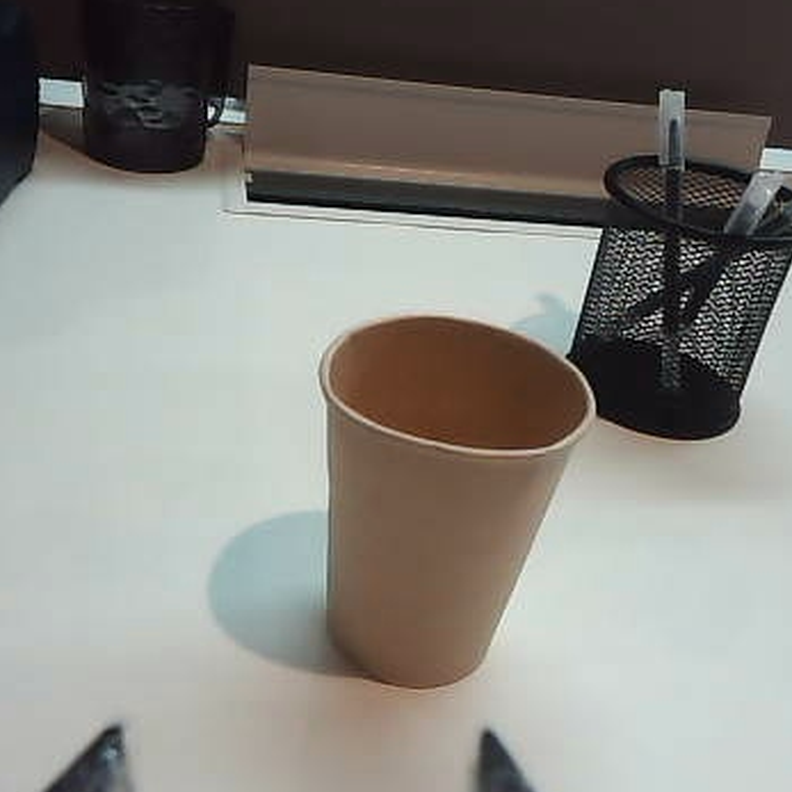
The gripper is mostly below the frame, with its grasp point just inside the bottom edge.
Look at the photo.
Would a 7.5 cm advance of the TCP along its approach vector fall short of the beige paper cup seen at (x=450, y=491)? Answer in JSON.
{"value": true}
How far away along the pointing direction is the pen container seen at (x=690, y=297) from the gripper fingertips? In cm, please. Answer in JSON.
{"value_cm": 31.8}
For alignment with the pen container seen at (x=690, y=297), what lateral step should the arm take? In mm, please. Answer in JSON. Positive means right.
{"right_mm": 124}
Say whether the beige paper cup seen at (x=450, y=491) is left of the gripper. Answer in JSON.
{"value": false}
